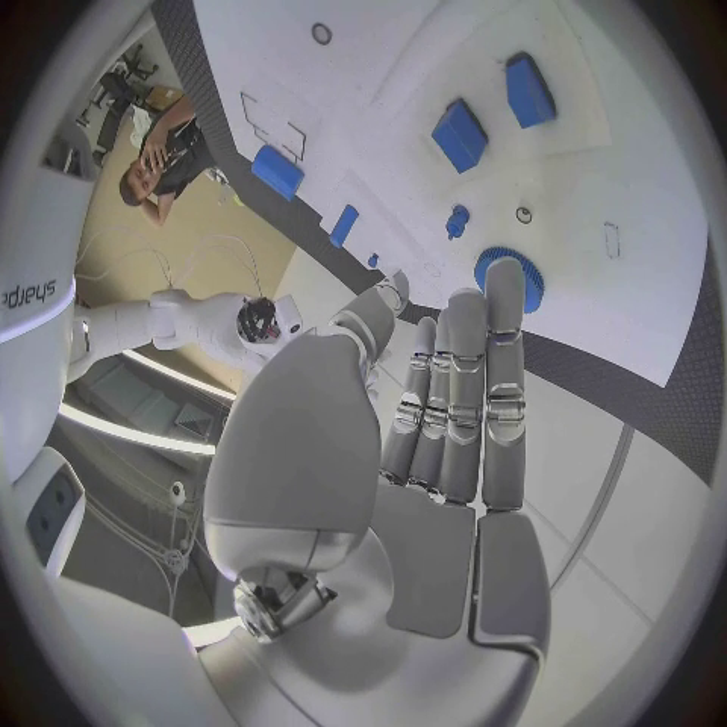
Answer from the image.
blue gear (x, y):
(532, 294)
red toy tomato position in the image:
Not in frame
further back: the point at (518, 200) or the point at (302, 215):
point at (302, 215)
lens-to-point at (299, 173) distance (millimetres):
194
